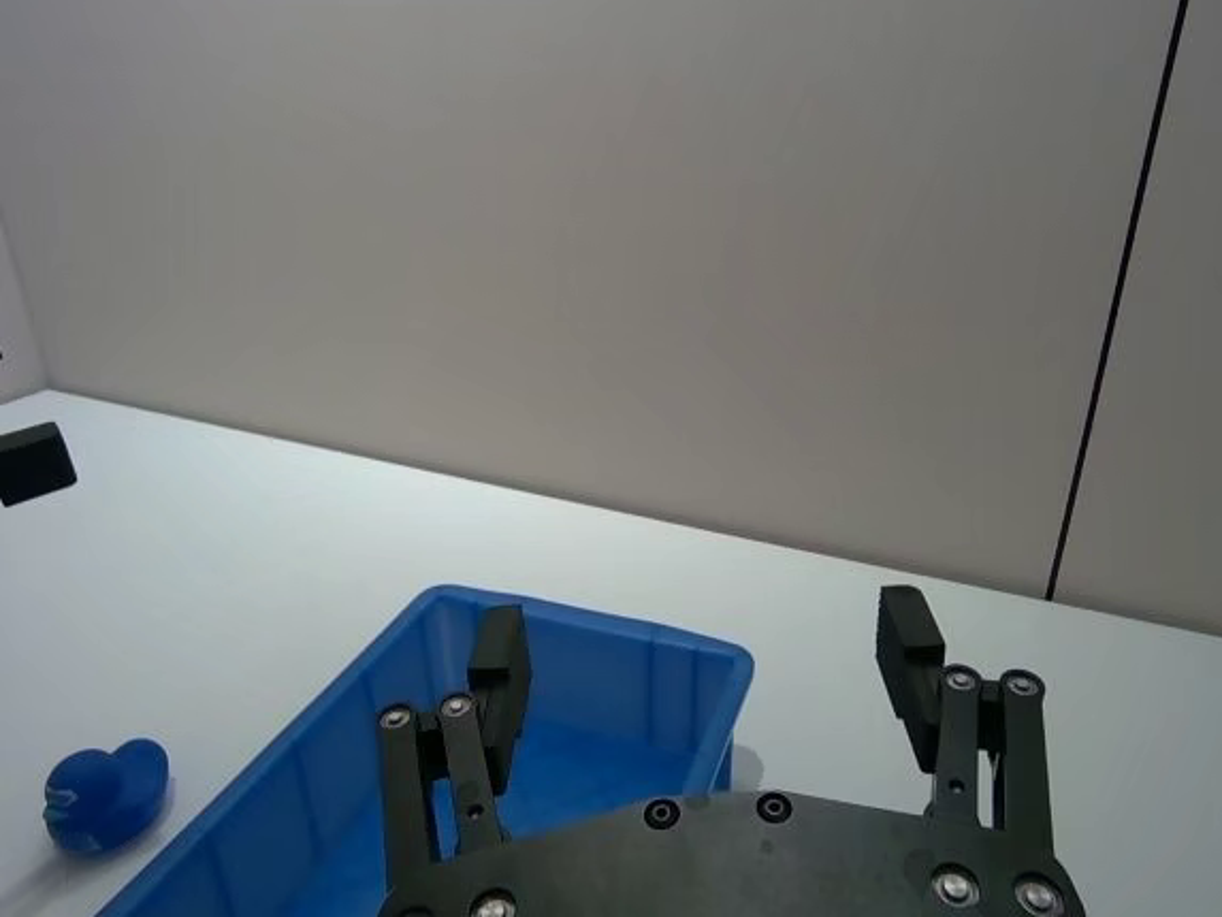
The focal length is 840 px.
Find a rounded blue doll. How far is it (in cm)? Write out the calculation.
Location: (105, 794)
Opposite edges: (97, 749), (117, 847)
Size in pixels = sqrt((117 - 97)^2 + (847 - 749)^2) = 100 px
Physical size: about 4.4 cm
Distance from the camera = focal length * physical size / size in pixels = 840 * 4.4 / 100 = 37.0 cm
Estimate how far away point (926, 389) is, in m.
0.542
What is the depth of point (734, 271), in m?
0.560
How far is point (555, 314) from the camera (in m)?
0.620
